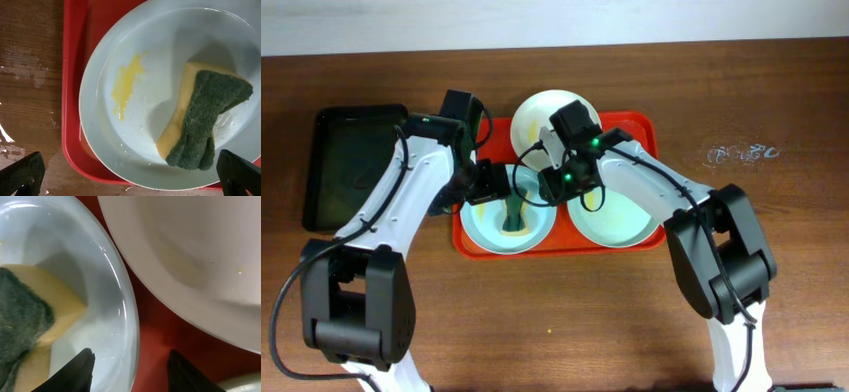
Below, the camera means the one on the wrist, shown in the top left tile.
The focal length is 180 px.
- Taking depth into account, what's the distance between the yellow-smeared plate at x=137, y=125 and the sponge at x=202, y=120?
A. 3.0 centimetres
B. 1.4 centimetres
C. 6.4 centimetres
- C
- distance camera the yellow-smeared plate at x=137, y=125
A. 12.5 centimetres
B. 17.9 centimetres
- B
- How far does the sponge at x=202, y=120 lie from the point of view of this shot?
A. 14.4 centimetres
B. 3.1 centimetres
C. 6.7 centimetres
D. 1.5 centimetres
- A
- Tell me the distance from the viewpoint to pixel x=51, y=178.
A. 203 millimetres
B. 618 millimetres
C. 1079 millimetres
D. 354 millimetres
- A
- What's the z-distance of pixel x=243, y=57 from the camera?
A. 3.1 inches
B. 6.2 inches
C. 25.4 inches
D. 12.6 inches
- B
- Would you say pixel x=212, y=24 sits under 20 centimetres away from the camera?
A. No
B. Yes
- B
